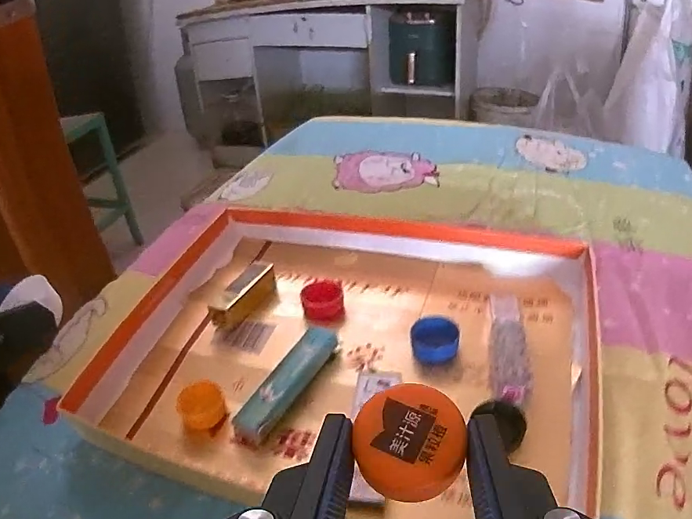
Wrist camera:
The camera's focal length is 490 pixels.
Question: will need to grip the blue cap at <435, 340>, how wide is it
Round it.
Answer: 3 centimeters

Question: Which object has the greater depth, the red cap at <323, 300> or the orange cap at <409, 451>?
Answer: the red cap

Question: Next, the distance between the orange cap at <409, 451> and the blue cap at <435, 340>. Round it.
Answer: 19 centimeters

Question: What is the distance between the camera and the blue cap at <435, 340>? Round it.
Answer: 30 centimeters

